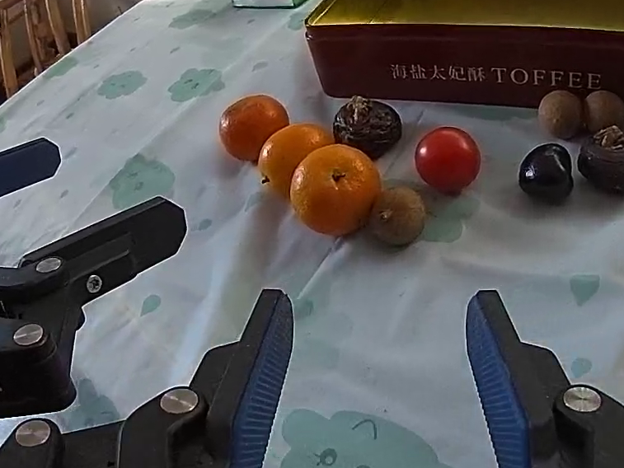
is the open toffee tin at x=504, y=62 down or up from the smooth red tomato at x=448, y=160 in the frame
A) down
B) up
B)
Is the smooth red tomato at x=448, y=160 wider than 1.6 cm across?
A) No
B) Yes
B)
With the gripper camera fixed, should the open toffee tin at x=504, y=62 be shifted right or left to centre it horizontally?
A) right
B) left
B)
